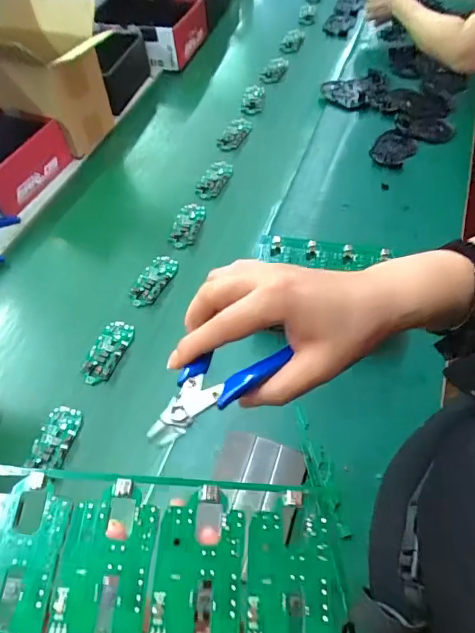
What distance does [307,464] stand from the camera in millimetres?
538

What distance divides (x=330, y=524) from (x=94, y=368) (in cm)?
34.9

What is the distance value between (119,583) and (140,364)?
0.417 meters

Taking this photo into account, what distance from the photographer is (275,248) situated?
0.624 metres

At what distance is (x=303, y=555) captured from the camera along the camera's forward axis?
25.3 cm

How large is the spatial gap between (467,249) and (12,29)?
81.3 centimetres

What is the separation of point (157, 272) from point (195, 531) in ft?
1.631

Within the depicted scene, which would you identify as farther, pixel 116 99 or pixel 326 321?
pixel 116 99

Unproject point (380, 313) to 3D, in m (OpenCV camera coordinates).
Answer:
(0.087, -0.002, 0.281)

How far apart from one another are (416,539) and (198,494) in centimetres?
16.7

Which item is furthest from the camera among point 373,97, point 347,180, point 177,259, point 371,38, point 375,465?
point 371,38

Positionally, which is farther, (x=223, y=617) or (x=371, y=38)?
(x=371, y=38)

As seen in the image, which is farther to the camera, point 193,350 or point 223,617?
point 193,350

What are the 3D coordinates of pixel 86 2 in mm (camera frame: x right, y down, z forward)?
(-226, -471, 694)

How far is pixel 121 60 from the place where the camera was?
0.885 meters

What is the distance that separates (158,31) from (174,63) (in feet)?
0.289

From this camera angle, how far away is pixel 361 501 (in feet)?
1.685

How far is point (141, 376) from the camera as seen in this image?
0.632m

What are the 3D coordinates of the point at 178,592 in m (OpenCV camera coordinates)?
(-0.030, 0.142, 0.239)

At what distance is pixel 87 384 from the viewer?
61.4 cm

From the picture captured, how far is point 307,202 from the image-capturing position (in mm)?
796

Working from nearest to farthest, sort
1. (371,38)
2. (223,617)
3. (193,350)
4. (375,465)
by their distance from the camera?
(223,617), (193,350), (375,465), (371,38)

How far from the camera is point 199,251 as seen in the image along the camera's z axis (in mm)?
775
